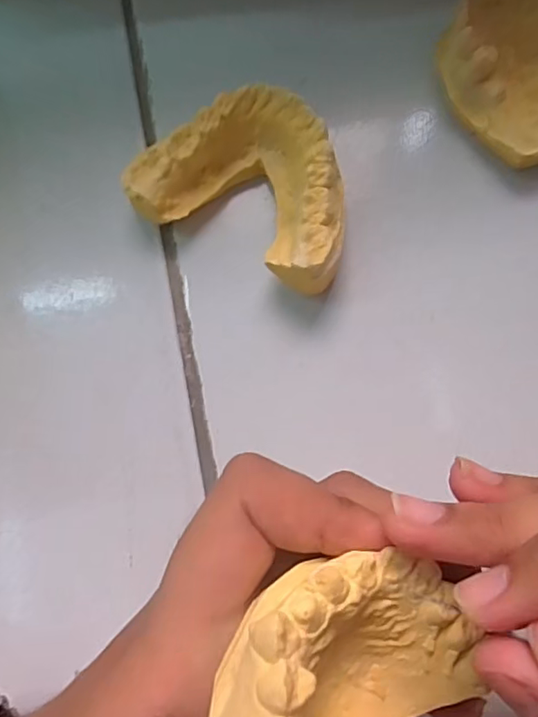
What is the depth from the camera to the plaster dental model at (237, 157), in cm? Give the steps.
Edges: (126, 170), (337, 270)
True size parallel to the image plane ≈ 7.7 cm
Size in pixels = √((337 - 126)² + (270 - 170)²) = 233 px
Focal length ≈ 550 px
Depth = focal length · true size / size in pixels = 550 · 7.7 / 233 = 18.2 cm
